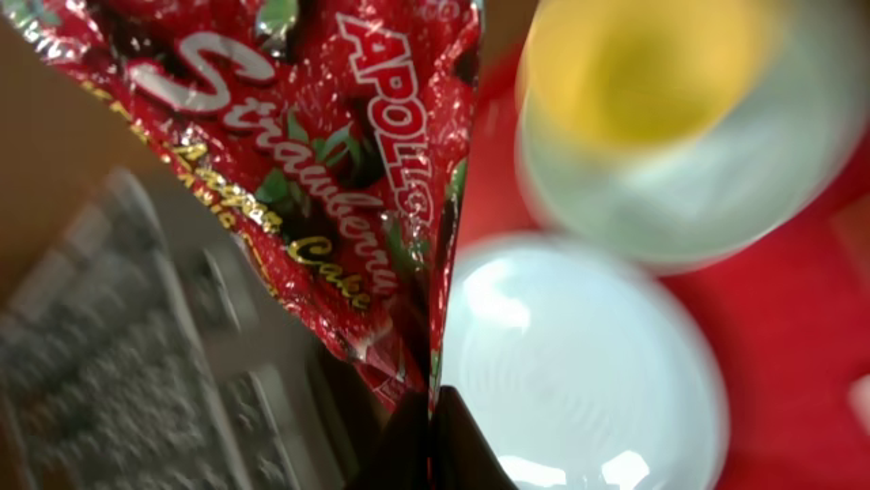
How far are the pincers' tips from the yellow cup at (x=642, y=67) in centimetres? Number only.
18.5

Forward distance along the tool axis, fingertips to the plate at (x=578, y=365) in centimetres? Number only.
13.5

Quick one: lateral offset from the jaws to the plate at (x=578, y=365) in centimetres? Number only. Use signs: + is right.
8.6

